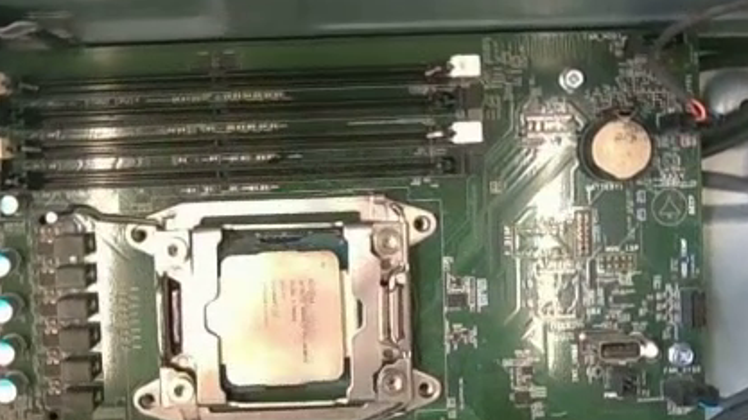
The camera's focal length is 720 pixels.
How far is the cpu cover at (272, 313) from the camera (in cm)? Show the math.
True size ≈ 8.2 cm
Edge pixels: (158, 318), (409, 309)
Size in pixels = √((409 - 158)² + (318 - 309)²) = 251 px
Depth = focal length × true size / size in pixels = 720 × 8.2 / 251 = 23.5 cm
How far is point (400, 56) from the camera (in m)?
0.235
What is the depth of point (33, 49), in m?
0.233
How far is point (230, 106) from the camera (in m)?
0.235
